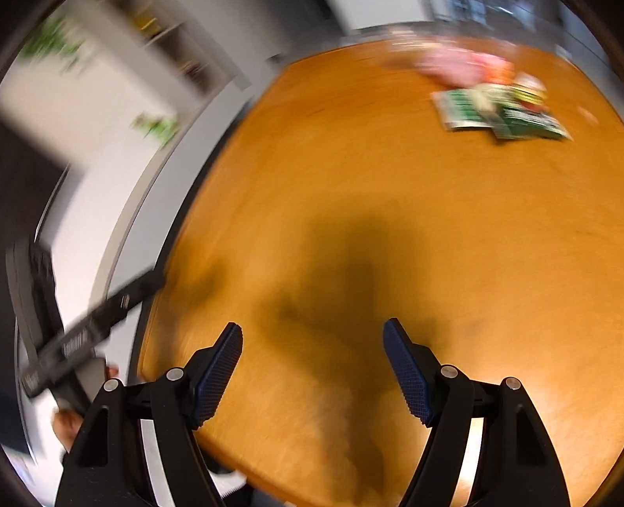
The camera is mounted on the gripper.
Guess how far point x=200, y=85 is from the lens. 95.7 cm
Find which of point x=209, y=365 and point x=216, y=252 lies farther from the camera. point x=216, y=252
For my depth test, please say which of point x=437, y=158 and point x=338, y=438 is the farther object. point x=437, y=158
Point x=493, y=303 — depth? 12.5 cm
